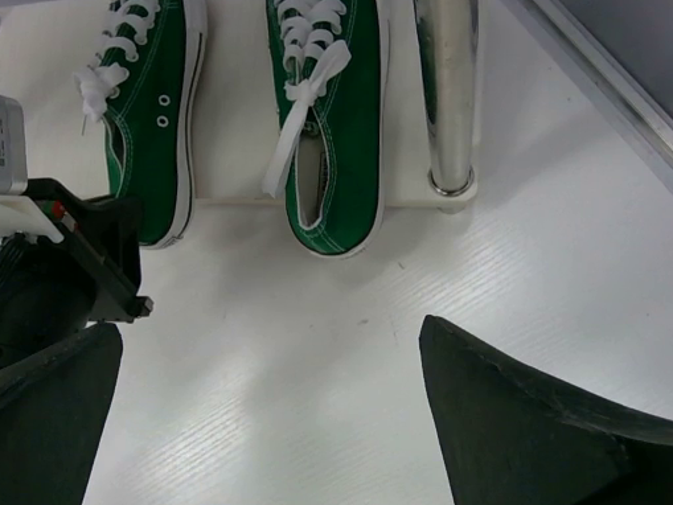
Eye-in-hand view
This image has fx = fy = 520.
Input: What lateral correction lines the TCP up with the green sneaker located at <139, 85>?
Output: left by 10.0 centimeters
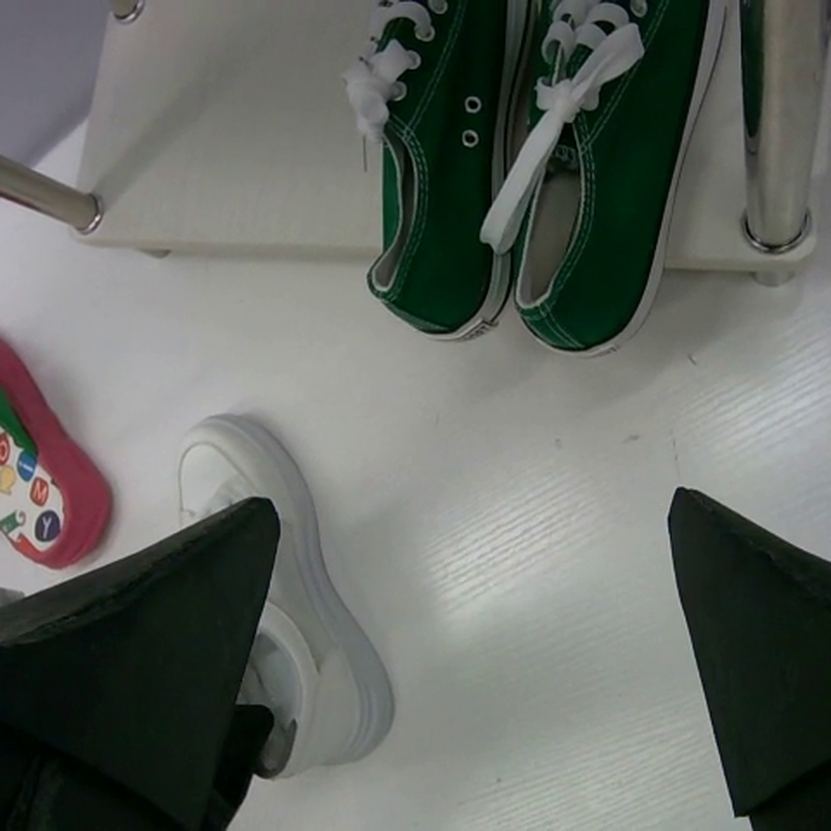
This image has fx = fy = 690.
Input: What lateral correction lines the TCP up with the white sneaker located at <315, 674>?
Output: left by 9.6 centimeters
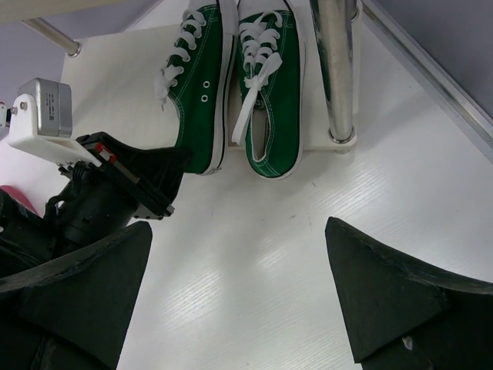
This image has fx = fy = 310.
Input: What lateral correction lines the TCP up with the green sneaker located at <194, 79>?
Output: left by 5.6 centimeters
